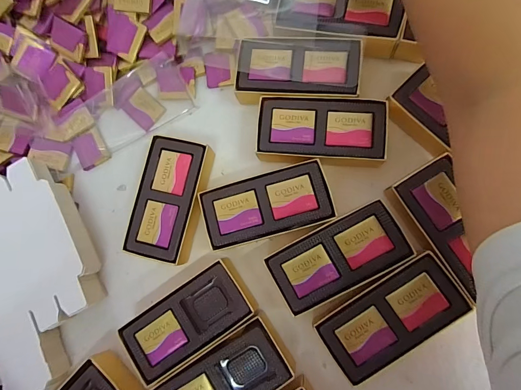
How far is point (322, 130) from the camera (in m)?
0.279
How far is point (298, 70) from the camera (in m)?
0.289
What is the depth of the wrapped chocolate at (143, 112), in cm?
33.8
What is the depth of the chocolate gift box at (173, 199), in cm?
30.6
